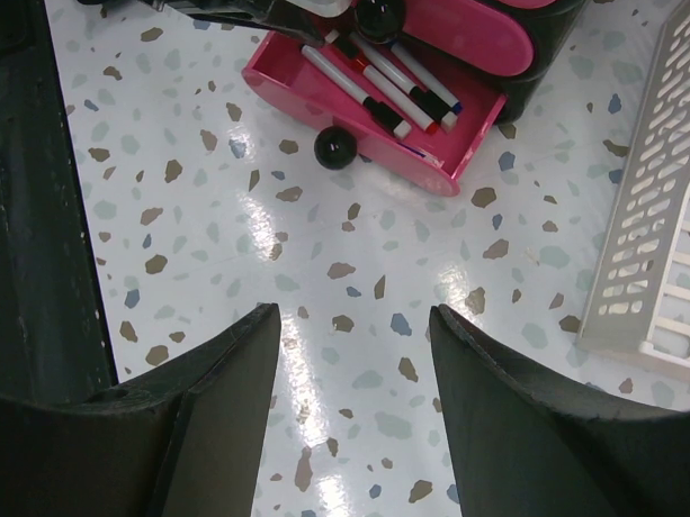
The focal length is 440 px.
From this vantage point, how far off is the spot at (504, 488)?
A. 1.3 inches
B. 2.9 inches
B

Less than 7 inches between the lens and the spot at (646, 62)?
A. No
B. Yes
A

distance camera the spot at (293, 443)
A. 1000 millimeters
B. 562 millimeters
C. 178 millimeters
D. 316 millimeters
D

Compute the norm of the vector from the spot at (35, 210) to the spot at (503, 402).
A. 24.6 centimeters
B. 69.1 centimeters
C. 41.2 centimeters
C

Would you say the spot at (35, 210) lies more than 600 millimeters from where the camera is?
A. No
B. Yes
A

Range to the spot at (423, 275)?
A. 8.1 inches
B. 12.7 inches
B

